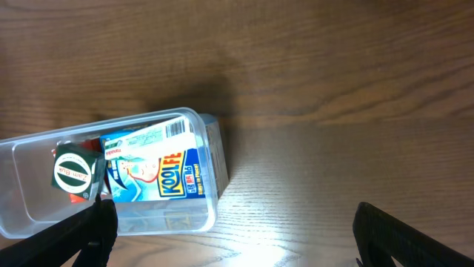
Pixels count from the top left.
Relative to the gripper, how far over to the left or right is the dark green Zam-Buk box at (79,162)? Reply in plain English.
Answer:
Roughly 20.9 centimetres to the left for the dark green Zam-Buk box.
Would you say the container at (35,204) is less than 17 centimetres from the gripper's fingertips? Return a boolean.
Answer:
false
Say the depth of the dark green Zam-Buk box. Tell me briefly.
Answer:
Maybe 32.0 centimetres.
